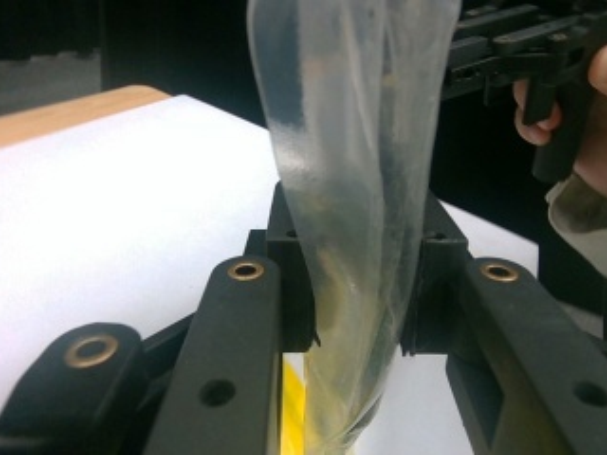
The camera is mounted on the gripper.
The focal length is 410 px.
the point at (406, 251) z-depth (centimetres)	8
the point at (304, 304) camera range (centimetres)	9
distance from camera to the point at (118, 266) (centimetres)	31
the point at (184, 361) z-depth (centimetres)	6
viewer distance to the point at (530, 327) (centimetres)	6
